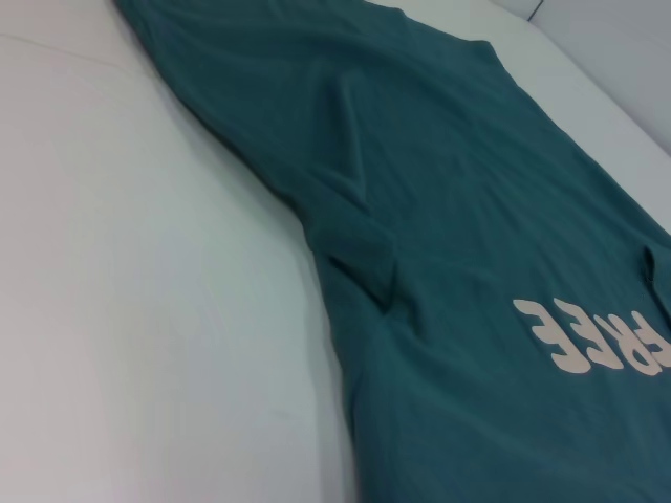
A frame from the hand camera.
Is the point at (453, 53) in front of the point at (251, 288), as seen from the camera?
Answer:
nope
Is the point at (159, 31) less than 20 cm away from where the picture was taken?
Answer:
nope
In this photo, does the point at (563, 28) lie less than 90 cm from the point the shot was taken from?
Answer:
nope
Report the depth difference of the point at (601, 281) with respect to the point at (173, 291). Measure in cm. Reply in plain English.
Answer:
Along the optical axis, the point at (601, 281) is offset behind the point at (173, 291) by 21.5 cm.
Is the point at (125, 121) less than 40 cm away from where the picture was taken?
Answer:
yep
